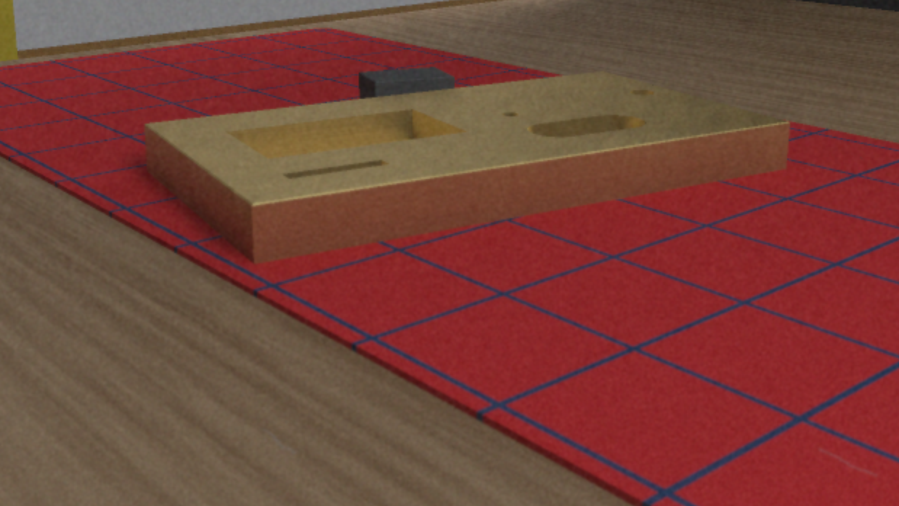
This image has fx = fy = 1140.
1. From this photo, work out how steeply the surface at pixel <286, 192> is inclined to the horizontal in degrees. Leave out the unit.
2
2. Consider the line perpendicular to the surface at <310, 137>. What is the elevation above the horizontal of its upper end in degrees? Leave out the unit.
0
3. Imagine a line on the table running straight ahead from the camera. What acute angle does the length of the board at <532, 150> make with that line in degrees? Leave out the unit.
60
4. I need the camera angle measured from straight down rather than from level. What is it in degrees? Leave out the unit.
70
